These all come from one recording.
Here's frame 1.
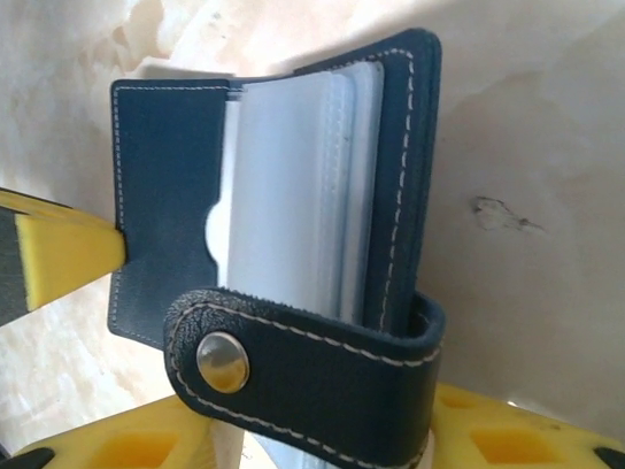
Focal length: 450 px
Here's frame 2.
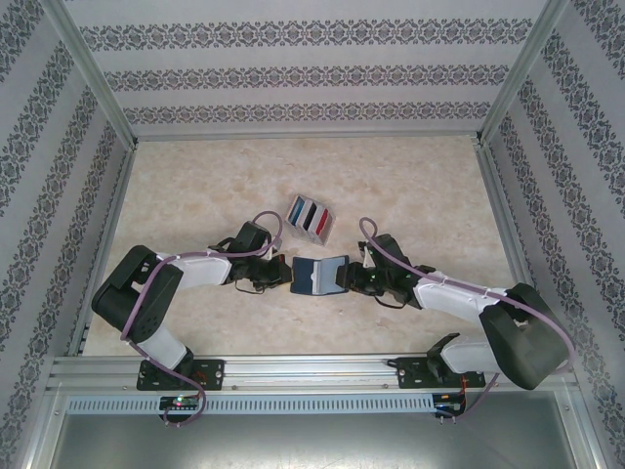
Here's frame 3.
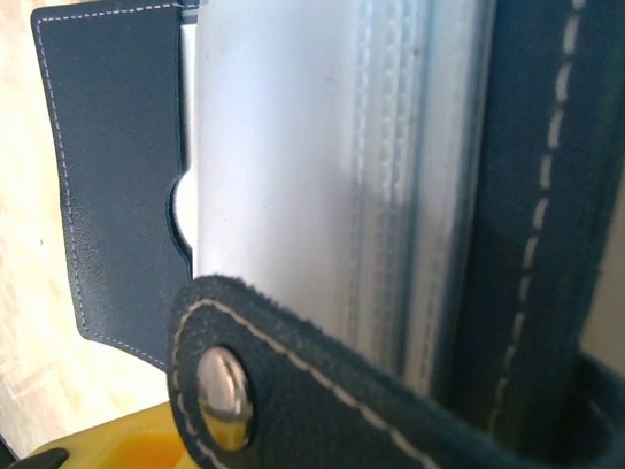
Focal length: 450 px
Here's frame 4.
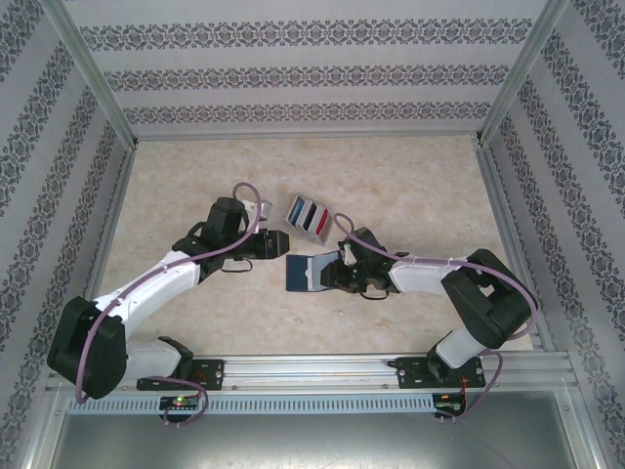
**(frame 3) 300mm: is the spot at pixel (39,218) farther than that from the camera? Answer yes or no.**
No

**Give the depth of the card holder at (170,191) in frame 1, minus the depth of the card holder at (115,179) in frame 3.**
43mm

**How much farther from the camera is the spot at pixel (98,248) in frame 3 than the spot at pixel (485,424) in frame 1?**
68mm

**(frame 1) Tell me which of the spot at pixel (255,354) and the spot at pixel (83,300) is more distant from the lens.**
The spot at pixel (83,300)

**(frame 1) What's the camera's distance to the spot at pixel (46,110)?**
252mm

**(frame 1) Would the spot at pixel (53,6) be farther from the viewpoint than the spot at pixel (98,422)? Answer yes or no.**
Yes

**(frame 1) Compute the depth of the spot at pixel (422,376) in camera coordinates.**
63mm

